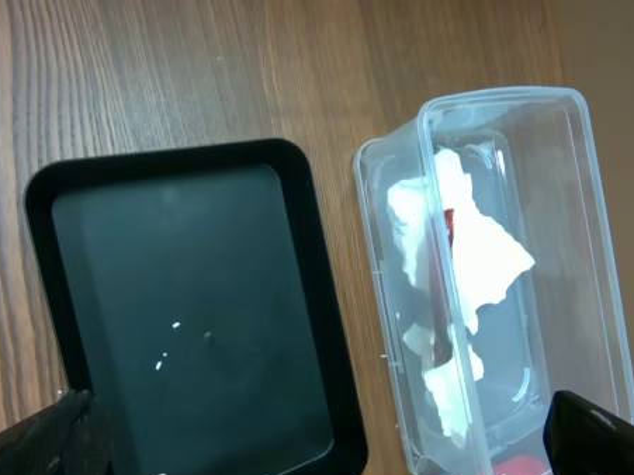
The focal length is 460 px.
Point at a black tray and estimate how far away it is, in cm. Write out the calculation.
Location: (176, 232)
Opposite edges: (63, 358), (335, 301)
Size in the image = sqrt((335 - 63)^2 + (358 - 301)^2) = 278 px
True size ≈ 19.7 cm
Distance from the camera = focal length * true size / size in the image = 460 * 19.7 / 278 = 32.6 cm
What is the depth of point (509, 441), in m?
0.46
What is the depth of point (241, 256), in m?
0.36
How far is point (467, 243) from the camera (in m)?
0.43
